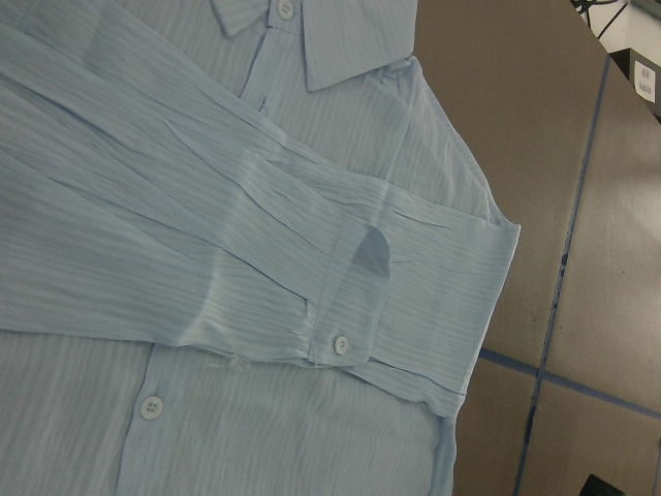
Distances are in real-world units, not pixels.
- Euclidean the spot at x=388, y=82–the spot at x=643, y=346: 58.8 cm
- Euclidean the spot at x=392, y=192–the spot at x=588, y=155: 33.1 cm
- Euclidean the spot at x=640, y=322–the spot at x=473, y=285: 40.7 cm
